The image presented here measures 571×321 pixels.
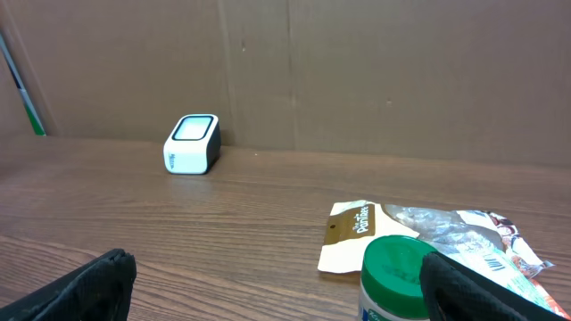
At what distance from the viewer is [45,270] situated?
35.7 centimetres

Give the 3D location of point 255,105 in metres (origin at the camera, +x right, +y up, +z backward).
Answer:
(-0.061, 0.118, -0.643)

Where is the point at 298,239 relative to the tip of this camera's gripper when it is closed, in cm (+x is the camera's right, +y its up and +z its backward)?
(2.0, -7.1, -28.6)

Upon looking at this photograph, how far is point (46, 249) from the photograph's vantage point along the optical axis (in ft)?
1.292

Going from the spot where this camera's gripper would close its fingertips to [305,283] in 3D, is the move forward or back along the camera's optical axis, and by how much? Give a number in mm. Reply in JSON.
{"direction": "forward", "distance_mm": 220}

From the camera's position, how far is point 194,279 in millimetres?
330

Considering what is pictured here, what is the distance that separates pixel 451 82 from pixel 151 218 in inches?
21.85

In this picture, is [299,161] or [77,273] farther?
[299,161]

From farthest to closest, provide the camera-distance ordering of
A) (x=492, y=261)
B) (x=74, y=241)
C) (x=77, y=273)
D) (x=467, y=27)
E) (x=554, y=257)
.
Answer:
(x=467, y=27)
(x=74, y=241)
(x=554, y=257)
(x=492, y=261)
(x=77, y=273)

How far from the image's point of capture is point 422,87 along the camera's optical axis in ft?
1.733

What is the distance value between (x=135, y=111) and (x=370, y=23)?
60.9 centimetres

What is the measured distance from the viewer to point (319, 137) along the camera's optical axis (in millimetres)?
629

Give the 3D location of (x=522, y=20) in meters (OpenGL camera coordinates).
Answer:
(0.374, 0.218, -0.449)

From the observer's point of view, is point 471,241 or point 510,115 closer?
point 471,241

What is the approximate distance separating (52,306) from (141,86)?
753 millimetres

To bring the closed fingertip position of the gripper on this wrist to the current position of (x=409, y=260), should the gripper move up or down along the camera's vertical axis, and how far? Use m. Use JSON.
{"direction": "down", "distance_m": 0.045}

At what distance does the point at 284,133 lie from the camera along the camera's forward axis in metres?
0.649

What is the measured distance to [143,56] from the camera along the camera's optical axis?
2.232ft

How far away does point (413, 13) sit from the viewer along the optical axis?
1.595 feet

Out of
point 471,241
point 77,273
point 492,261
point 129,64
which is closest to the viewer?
point 77,273

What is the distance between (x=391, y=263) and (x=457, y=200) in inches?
11.05

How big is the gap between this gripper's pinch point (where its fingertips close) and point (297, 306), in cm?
22.7

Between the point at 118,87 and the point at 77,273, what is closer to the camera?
the point at 77,273

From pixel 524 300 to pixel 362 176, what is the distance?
0.468m

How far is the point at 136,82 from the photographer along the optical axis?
2.351ft

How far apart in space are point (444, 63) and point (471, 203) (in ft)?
0.804

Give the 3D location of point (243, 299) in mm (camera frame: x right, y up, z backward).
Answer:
(-42, -147, -302)
